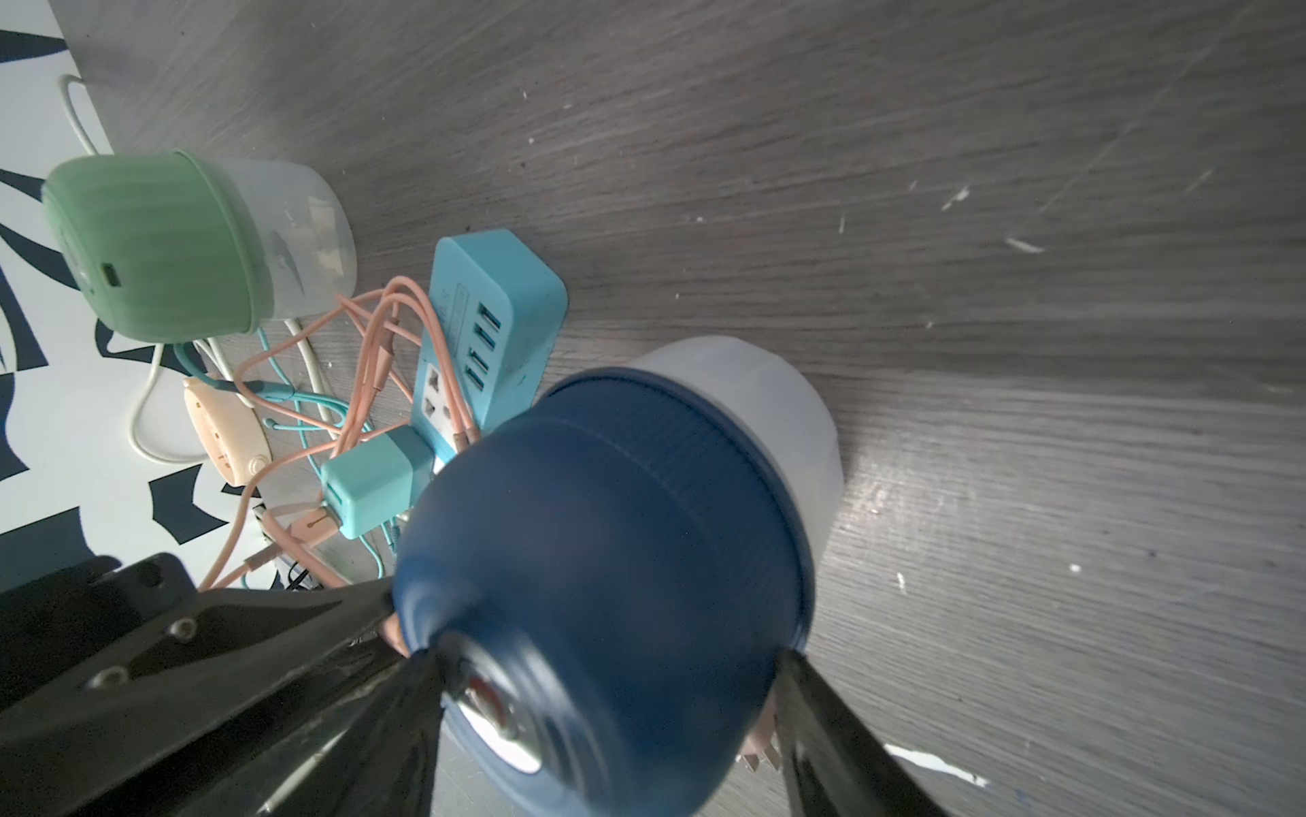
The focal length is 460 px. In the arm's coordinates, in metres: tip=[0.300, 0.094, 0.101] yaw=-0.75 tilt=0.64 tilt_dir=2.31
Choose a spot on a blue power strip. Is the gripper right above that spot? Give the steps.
Blue power strip: pixel (496, 293)
Spot straight below the gripper: (632, 672)
Offset right in the picture ≈ -0.109 m
Offset up in the picture ≈ 0.052 m
Picture right, in the arm's axes = (cos(yaw), sin(yaw)) = (cos(-0.75), sin(-0.75)) = (0.732, -0.682)
Picture up, in the arm's axes = (-sin(yaw), cos(yaw)) = (0.682, 0.732)
Move = offset right · picture right + offset up · picture up = -0.109 · (0.732, -0.682) + 0.052 · (0.682, 0.732) = (-0.044, 0.112) m
Goal = tip + move = (0.300, 0.094) + (-0.044, 0.112) = (0.256, 0.206) m
Distance to move = √((-0.044)² + 0.112²) = 0.120 m
Lined up (within 0.02 m)? 0.120 ≥ 0.02, so no
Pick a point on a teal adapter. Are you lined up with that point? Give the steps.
Teal adapter: pixel (374, 481)
Spot straight below the gripper: (632, 672)
Offset right in the picture ≈ -0.170 m
Offset up in the picture ≈ -0.033 m (measured parallel to the ground, though from here the point appears above the landing spot)
Picture right, in the arm's axes = (cos(yaw), sin(yaw)) = (cos(-0.75), sin(-0.75)) = (0.732, -0.682)
Picture up, in the arm's axes = (-sin(yaw), cos(yaw)) = (0.682, 0.732)
Move = offset right · picture right + offset up · picture up = -0.170 · (0.732, -0.682) + (-0.033) · (0.682, 0.732) = (-0.147, 0.092) m
Goal = tip + move = (0.300, 0.094) + (-0.147, 0.092) = (0.153, 0.186) m
Distance to move = √((-0.147)² + 0.092²) = 0.173 m
Lined up (within 0.02 m)? 0.173 ≥ 0.02, so no
